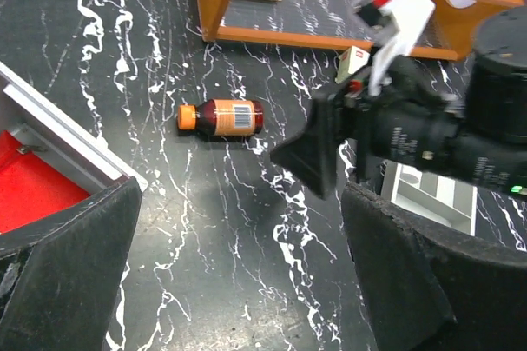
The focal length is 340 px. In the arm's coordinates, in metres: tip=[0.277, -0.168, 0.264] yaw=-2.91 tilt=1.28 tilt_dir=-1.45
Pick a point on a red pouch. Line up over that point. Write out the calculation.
Red pouch: pixel (16, 189)
Spot straight below the gripper: (160, 247)
Offset right in the image ≈ -0.143 m
Offset up in the image ≈ 0.043 m
Image right, in the arm's axes = (cos(yaw), sin(yaw)) = (cos(-2.91), sin(-2.91)) = (-0.973, -0.230)
Image up, in the arm's axes = (-sin(yaw), cos(yaw)) = (0.230, -0.973)
Move = offset right * image right + offset up * image up = -0.143 * (-0.973, -0.230) + 0.043 * (0.230, -0.973) = (0.149, -0.009) m
Target = tip + move = (0.277, -0.168) + (0.149, -0.009) = (0.426, -0.177) m
Length of the move = sqrt(0.149^2 + (-0.009)^2) = 0.149 m
Lined up before moving (within 0.02 m)? 0.149 >= 0.02, so no
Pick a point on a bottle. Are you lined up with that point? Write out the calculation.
Bottle: pixel (219, 117)
Spot straight below the gripper: (160, 247)
Offset right in the image ≈ 0.047 m
Offset up in the image ≈ 0.142 m
Image right, in the arm's axes = (cos(yaw), sin(yaw)) = (cos(-2.91), sin(-2.91)) = (-0.973, -0.230)
Image up, in the arm's axes = (-sin(yaw), cos(yaw)) = (0.230, -0.973)
Move = offset right * image right + offset up * image up = 0.047 * (-0.973, -0.230) + 0.142 * (0.230, -0.973) = (-0.013, -0.149) m
Target = tip + move = (0.277, -0.168) + (-0.013, -0.149) = (0.264, -0.317) m
Length of the move = sqrt((-0.013)^2 + (-0.149)^2) = 0.150 m
Lined up (within 0.02 m)? 0.150 >= 0.02, so no
